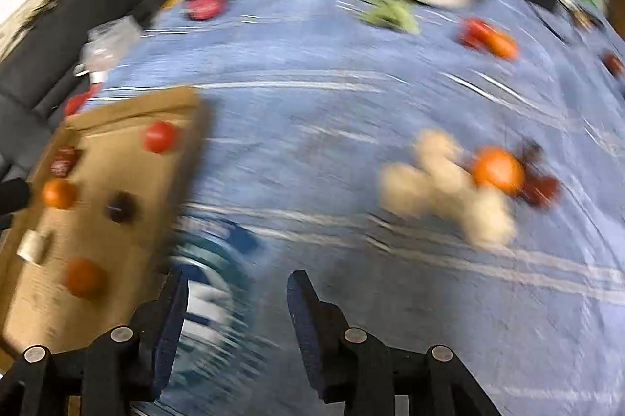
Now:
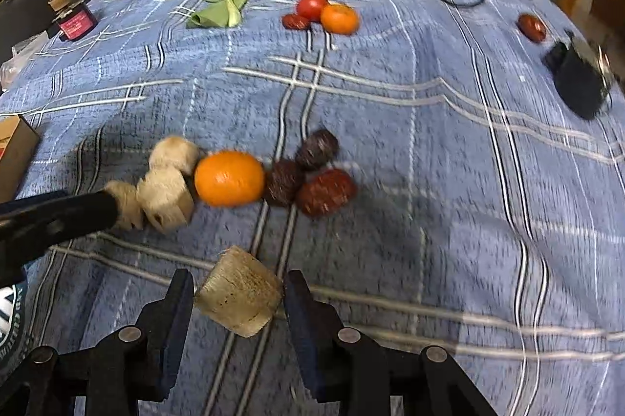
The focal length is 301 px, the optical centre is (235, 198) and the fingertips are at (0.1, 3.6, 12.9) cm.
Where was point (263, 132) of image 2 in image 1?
[486, 137]
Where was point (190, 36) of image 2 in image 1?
[378, 34]
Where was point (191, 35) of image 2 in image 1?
[378, 33]
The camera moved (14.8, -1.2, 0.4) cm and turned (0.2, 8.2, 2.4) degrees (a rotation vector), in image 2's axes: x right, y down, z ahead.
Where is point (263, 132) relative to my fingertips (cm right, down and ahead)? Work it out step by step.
Same point in image 1: (486, 137)
Lens distortion: too large to triangulate
Depth by eye ≈ 18.8 cm
Right of the camera = (x − centre x) × depth / focal length = (263 − 235) × 18.8 / 301 = 1.7 cm
Down from the camera = (y − centre y) × depth / focal length = (132 − 198) × 18.8 / 301 = -4.1 cm
Offset = (right, down, depth) − fingertips = (1.7, -4.1, 18.8) − (0.1, 3.6, 12.9) = (1.6, -7.7, 5.9) cm
Between the fingers? no
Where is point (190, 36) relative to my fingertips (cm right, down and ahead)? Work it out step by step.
Same point in image 1: (378, 34)
Lens distortion: too large to triangulate
Depth by eye ≈ 25.6 cm
Right of the camera ≈ -4.3 cm
Down from the camera ≈ -15.6 cm
Offset = (right, down, depth) − fingertips = (-4.3, -15.6, 25.6) − (0.1, 3.6, 12.9) = (-4.4, -19.2, 12.7) cm
Between the fingers? no
